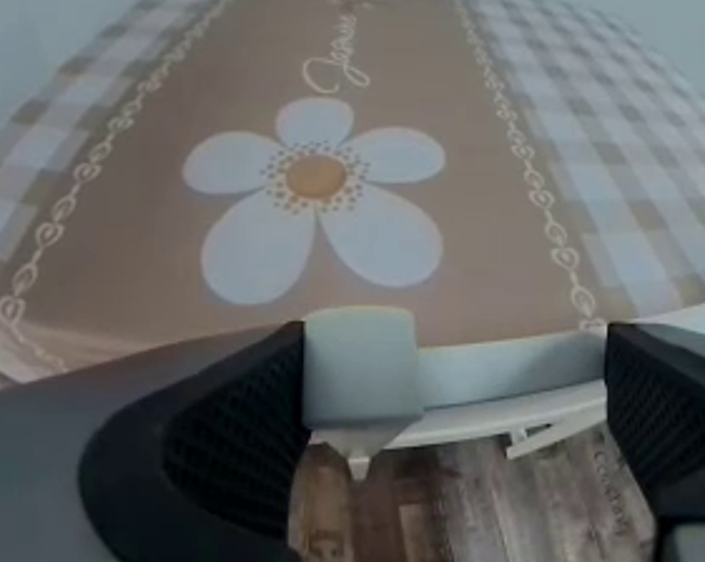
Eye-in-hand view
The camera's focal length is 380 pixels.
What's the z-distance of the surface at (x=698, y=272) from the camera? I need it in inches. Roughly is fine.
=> Roughly 8 in
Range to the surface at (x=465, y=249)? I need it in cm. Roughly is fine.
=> Roughly 22 cm
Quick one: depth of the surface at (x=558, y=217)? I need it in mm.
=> Roughly 230 mm
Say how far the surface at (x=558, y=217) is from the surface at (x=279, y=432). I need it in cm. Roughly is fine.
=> Roughly 22 cm
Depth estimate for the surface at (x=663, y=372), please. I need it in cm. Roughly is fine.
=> Roughly 7 cm
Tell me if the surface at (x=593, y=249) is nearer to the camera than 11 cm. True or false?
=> False
